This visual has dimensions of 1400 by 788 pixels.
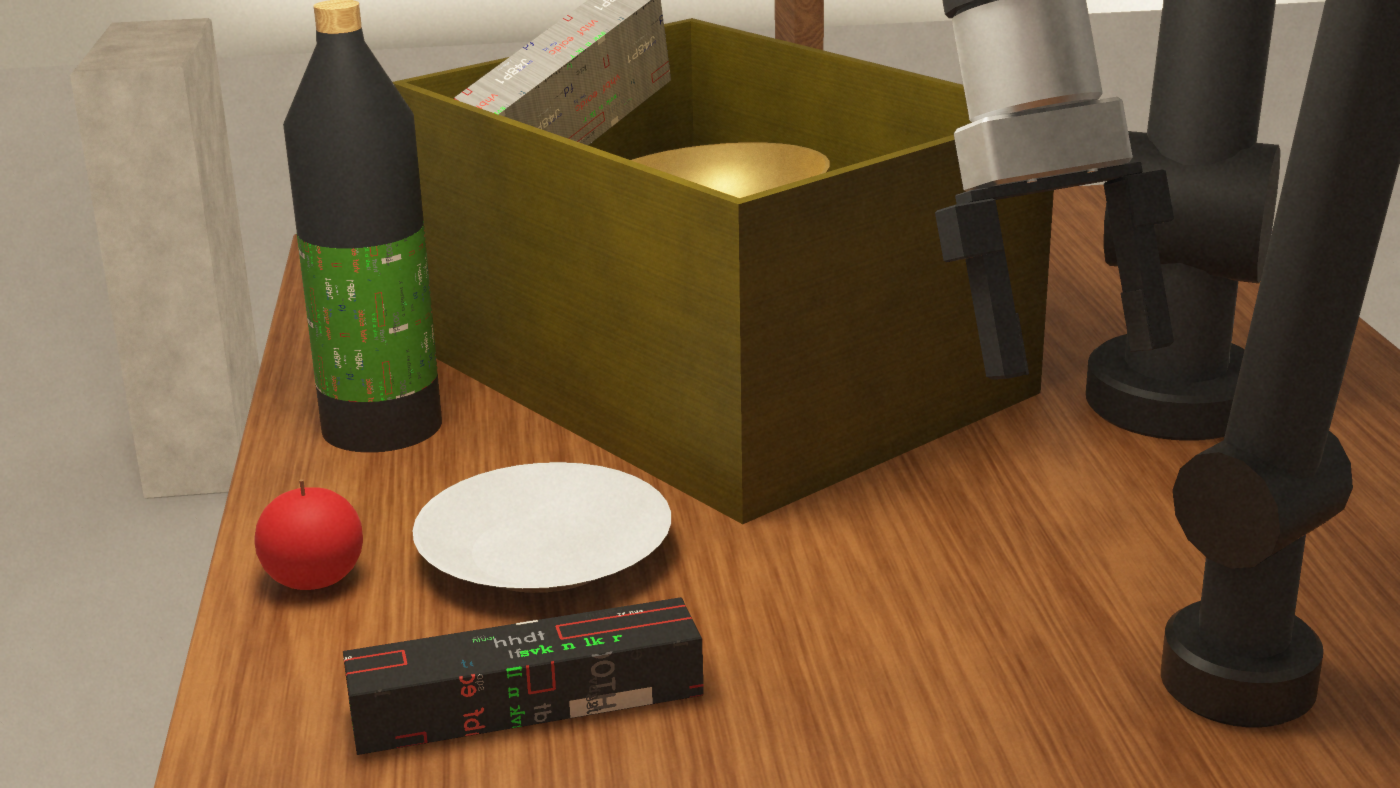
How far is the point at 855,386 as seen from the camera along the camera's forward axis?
1.18m

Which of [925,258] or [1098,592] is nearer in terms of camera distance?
[1098,592]

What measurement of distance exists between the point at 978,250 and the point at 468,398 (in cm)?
56.5

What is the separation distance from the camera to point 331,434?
1.27 meters

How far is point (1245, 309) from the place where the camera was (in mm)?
1465

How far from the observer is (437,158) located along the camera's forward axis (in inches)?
51.80

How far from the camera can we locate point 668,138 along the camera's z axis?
1525 millimetres

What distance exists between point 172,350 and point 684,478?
1756 mm

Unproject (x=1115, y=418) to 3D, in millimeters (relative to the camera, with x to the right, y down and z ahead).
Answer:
(299, 18, 1263)

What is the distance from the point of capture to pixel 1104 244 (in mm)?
1226

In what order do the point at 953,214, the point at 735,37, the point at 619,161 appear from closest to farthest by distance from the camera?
the point at 953,214, the point at 619,161, the point at 735,37

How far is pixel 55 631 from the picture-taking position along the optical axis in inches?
97.82

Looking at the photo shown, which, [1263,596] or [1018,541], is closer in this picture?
[1263,596]

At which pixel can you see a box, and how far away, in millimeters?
(522,674), 938 millimeters

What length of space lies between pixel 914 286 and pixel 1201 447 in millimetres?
240

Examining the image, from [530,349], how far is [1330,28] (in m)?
0.66

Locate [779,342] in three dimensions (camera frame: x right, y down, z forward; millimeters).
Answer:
(51, -33, 1119)

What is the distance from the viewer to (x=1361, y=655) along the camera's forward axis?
997 mm
